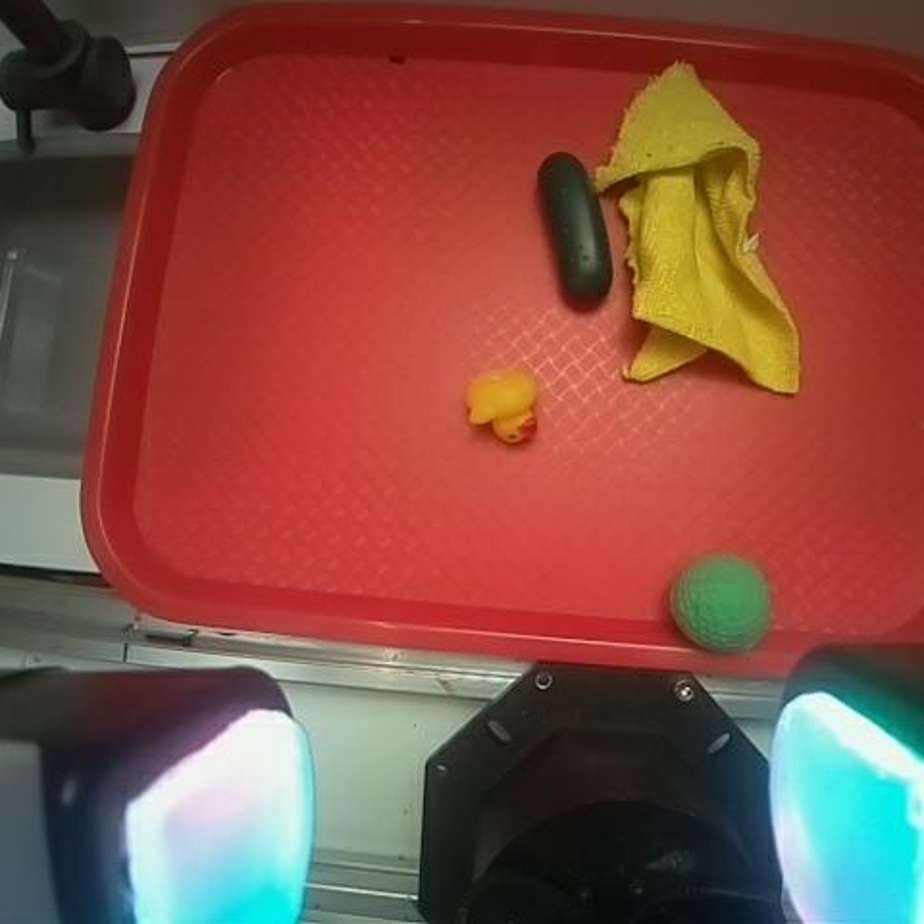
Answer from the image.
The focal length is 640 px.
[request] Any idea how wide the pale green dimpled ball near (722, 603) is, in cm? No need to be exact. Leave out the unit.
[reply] 4
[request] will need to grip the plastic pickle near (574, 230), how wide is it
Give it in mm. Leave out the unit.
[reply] 26
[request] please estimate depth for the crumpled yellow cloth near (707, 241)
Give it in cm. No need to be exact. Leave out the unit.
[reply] 29
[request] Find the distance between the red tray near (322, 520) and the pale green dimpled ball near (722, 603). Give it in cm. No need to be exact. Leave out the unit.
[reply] 18
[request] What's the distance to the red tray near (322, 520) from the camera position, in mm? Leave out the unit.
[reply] 288
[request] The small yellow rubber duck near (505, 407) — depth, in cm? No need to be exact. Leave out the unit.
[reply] 28
